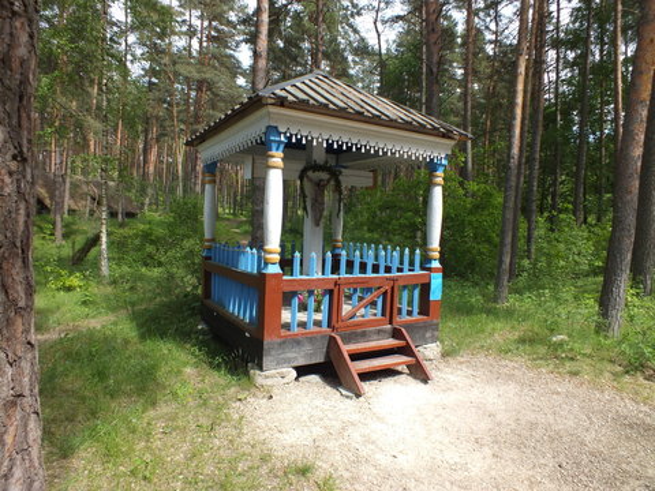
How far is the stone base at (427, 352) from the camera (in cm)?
545.7
